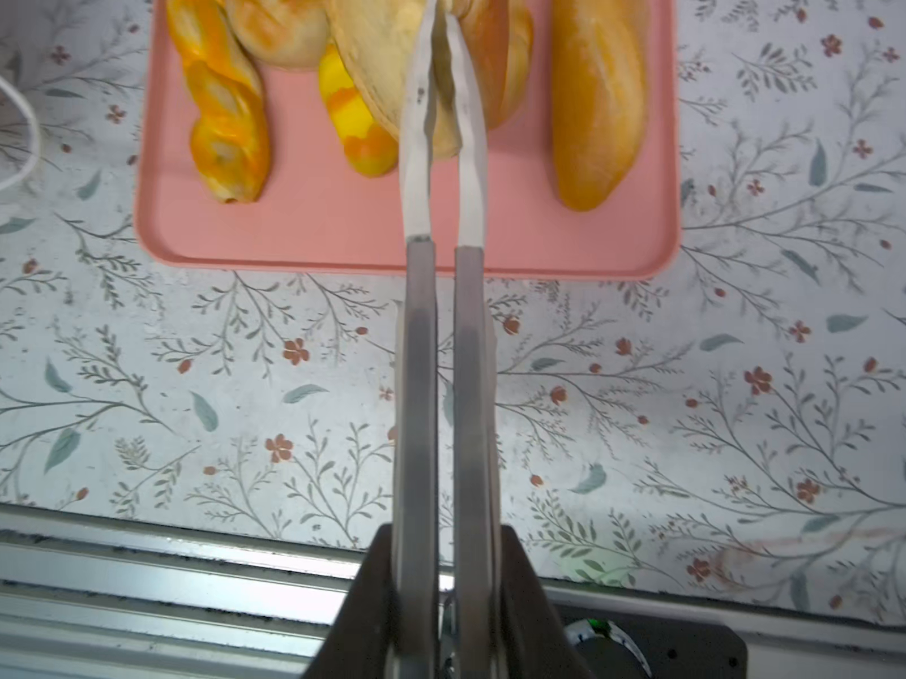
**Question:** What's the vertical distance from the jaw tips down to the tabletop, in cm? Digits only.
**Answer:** 17.2

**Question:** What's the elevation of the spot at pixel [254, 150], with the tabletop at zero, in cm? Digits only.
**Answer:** 2.3

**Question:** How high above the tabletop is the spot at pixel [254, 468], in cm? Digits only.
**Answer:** 0.0

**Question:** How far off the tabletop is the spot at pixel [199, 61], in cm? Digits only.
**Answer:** 2.8

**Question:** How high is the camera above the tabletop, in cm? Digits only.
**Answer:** 27.0

